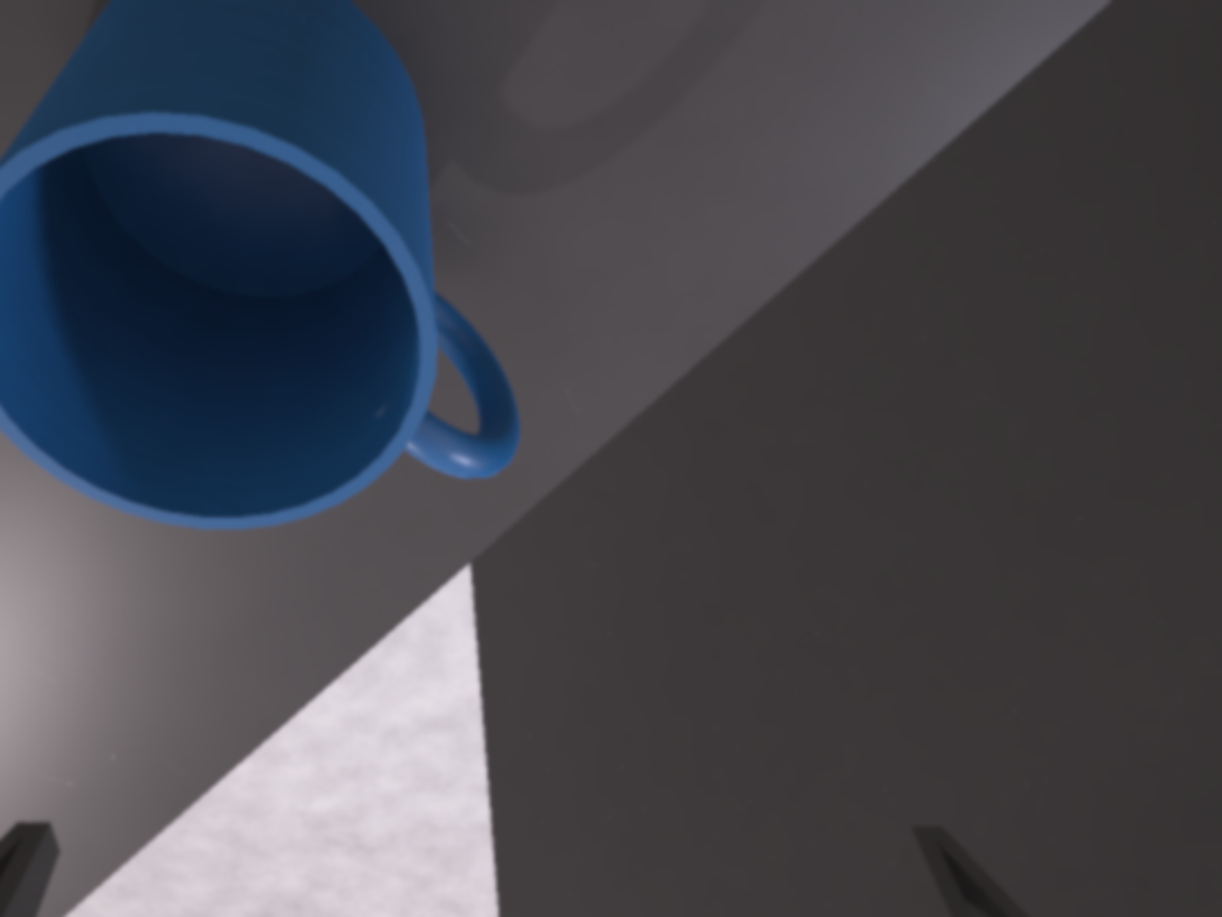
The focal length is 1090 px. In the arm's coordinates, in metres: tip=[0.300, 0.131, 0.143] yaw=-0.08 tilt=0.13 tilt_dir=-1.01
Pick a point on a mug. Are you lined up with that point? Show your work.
Mug: at (218, 270)
Spot straight below the gripper: (437, 183)
Offset right in the picture ≈ -0.057 m
Offset up in the picture ≈ -0.022 m
Picture right, in the arm's axes = (cos(yaw), sin(yaw)) = (cos(-0.08), sin(-0.08)) = (0.997, -0.080)
Picture up, in the arm's axes = (-sin(yaw), cos(yaw)) = (0.080, 0.997)
Move = offset right * picture right + offset up * picture up = -0.057 * (0.997, -0.080) + (-0.022) * (0.080, 0.997) = (-0.059, -0.017) m
New position = tip + move = (0.300, 0.131) + (-0.059, -0.017) = (0.241, 0.114) m
Distance to move = sqrt((-0.059)^2 + (-0.017)^2) = 0.061 m
Lined up (within 0.02 m)? 0.061 >= 0.02, so no
